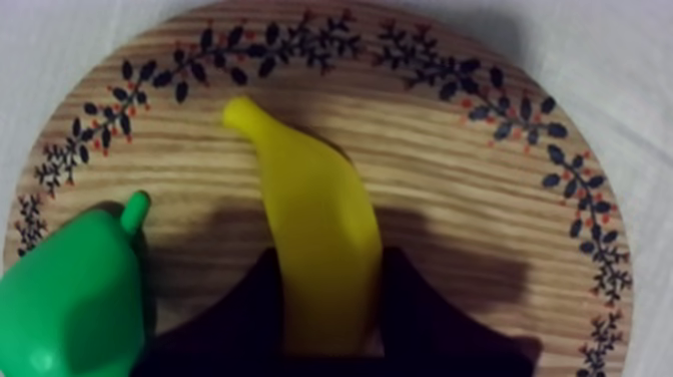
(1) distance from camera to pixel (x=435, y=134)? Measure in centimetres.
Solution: 12.9 centimetres
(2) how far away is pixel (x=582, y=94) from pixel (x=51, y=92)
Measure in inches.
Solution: 9.0 inches
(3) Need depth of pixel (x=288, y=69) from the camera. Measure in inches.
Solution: 5.0 inches
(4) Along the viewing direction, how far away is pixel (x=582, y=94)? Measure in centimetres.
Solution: 13.6 centimetres
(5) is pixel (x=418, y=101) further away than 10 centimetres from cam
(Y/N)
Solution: Y
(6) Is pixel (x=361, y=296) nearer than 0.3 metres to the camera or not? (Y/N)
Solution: Y
